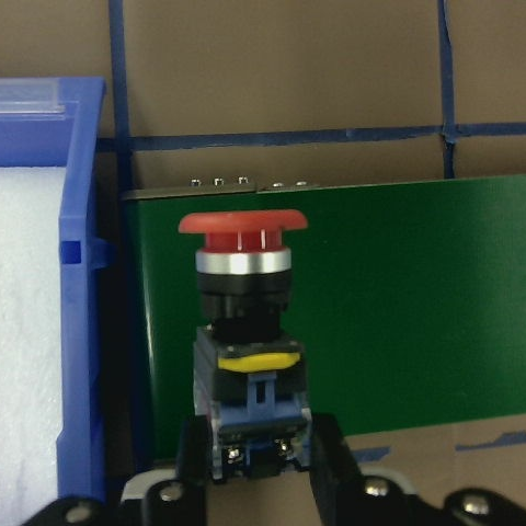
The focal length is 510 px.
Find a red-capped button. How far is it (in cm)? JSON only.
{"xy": [254, 230], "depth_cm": 15.4}
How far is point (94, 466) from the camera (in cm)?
24.8
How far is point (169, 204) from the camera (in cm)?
28.4
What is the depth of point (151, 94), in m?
0.352
